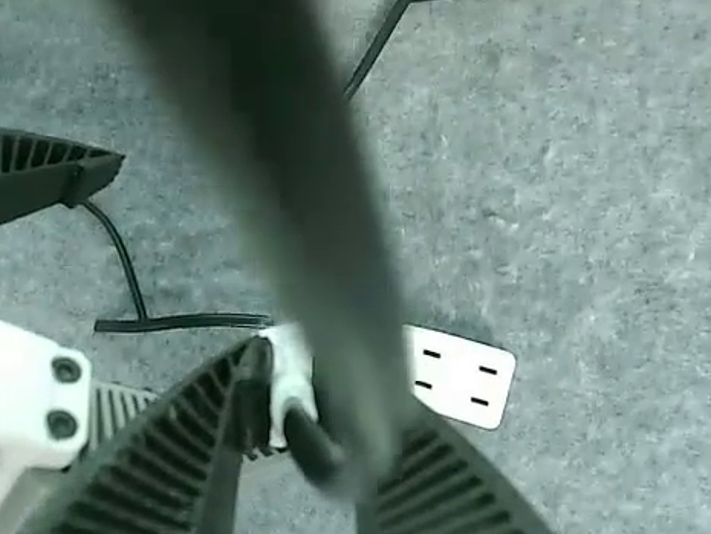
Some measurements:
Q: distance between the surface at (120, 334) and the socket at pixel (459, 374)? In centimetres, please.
14.9 cm
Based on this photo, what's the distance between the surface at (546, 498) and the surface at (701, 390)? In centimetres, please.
7.1 cm
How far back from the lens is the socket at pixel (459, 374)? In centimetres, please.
26.0 cm
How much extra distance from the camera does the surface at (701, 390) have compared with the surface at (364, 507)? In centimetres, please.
16.9 cm
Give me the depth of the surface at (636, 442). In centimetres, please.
26.6 cm
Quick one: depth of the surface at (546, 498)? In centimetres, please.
26.9 cm
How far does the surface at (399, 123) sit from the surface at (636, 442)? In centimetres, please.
15.7 cm
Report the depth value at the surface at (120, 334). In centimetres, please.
30.3 cm
